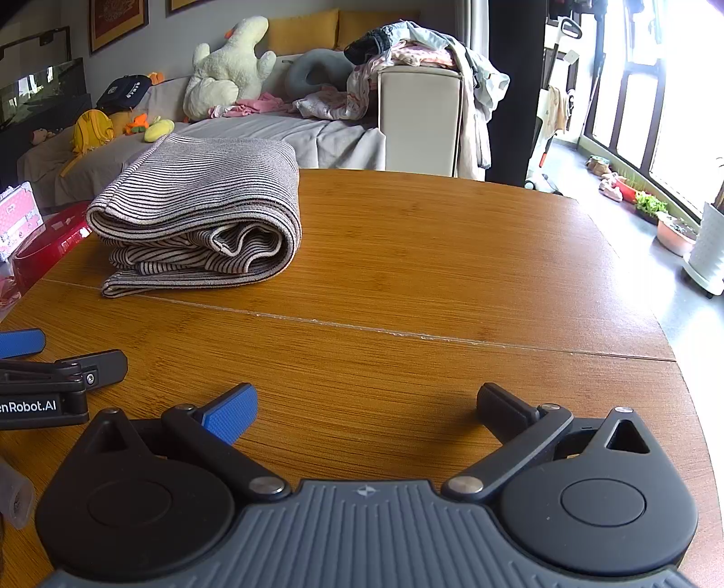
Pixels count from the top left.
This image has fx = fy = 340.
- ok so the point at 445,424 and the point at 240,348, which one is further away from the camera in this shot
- The point at 240,348, I'd say.
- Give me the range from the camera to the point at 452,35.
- Depth: 98.9cm.
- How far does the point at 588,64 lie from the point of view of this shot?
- 238.0cm from the camera.
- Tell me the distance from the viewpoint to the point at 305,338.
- That's 18.5cm.
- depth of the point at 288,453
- 13.4cm, roughly.
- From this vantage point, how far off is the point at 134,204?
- I'd estimate 18.5cm.
